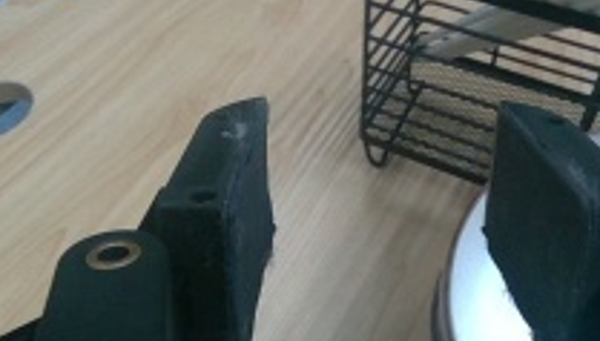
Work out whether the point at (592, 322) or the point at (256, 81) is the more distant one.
point at (256, 81)
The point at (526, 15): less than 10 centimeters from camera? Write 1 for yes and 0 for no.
0
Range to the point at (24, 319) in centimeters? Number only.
28.8
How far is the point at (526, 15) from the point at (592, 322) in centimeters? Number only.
16.5
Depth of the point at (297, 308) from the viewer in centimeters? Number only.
28.5
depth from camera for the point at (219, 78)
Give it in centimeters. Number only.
38.7
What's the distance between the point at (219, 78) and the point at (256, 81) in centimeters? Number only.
2.4
